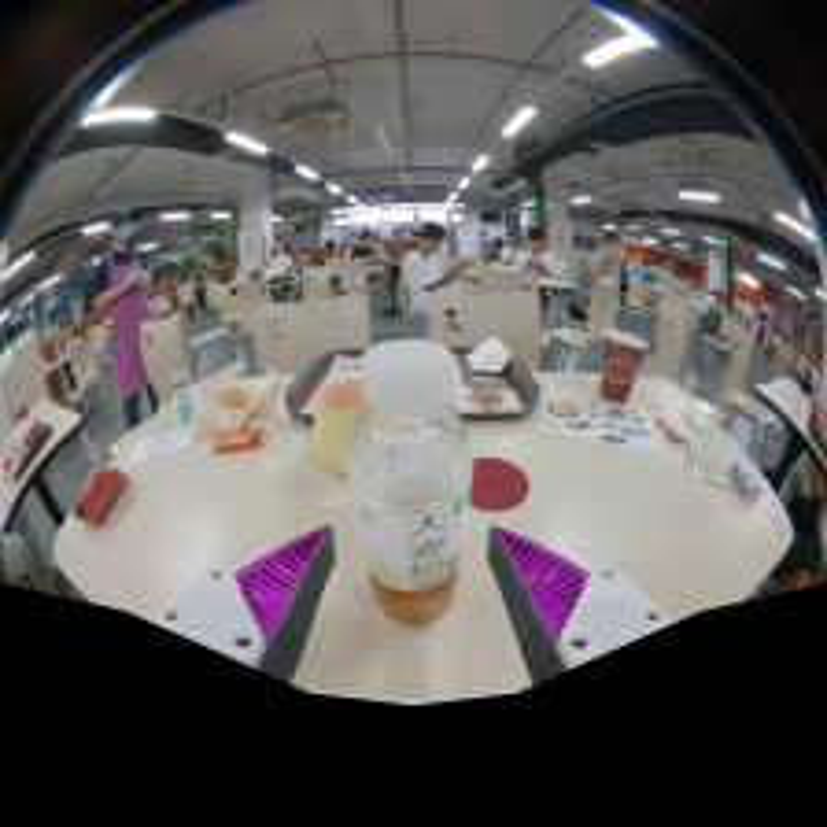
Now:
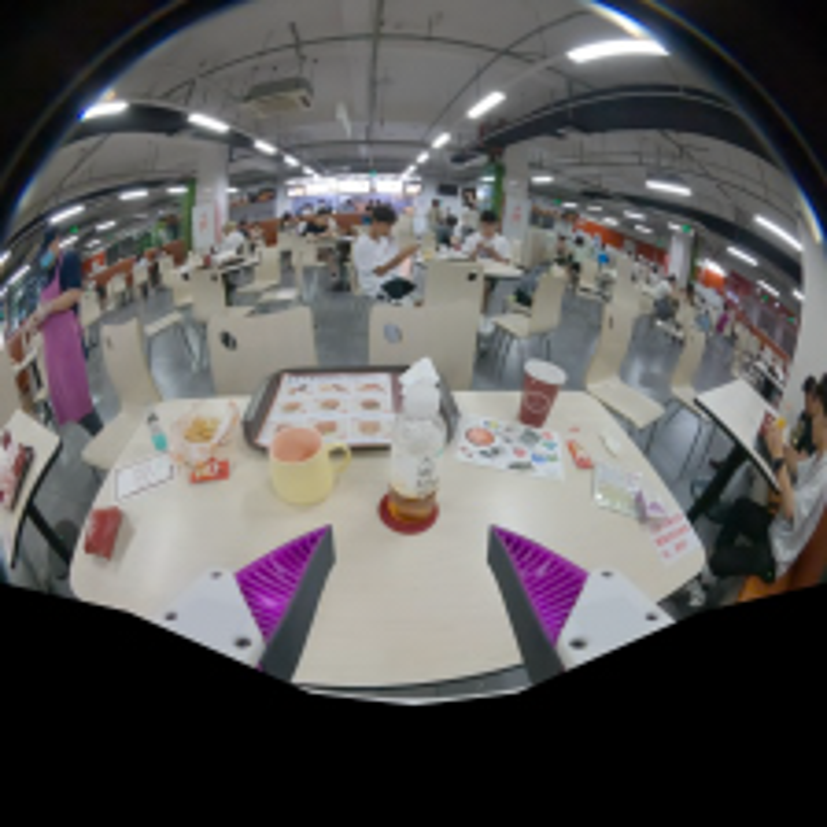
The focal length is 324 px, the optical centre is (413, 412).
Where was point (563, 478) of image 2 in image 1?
[658, 451]
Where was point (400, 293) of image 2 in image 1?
hidden
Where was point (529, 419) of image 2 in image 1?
[613, 395]
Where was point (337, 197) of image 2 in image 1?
[383, 227]
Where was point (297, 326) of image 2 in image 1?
[351, 310]
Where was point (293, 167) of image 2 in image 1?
[337, 196]
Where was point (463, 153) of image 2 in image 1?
[503, 176]
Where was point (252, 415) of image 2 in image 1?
[298, 387]
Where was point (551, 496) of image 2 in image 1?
[652, 469]
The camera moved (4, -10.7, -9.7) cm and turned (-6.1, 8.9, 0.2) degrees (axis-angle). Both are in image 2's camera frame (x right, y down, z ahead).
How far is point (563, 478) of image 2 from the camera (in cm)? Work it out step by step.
In image 1: (658, 451)
Lens distortion: too large to triangulate
Depth by eye: about 54.6 cm
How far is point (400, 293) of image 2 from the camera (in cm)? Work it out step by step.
In image 1: hidden, so can't triangulate
Depth by eye: about 251.9 cm
